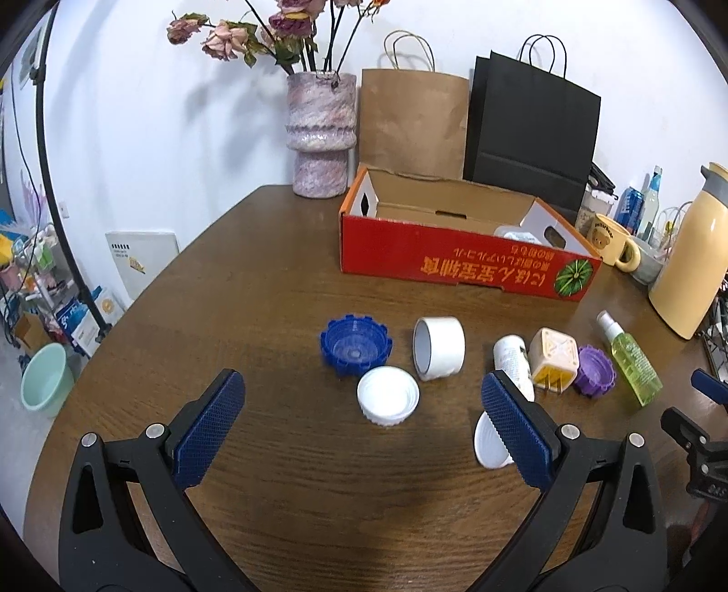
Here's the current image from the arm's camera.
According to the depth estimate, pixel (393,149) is 19 inches from the camera.
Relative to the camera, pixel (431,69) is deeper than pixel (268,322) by 7 inches.
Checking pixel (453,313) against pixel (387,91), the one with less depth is pixel (453,313).
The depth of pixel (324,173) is 18 inches.
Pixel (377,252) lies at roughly 11 inches from the camera.
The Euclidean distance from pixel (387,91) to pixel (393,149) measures 5 inches.
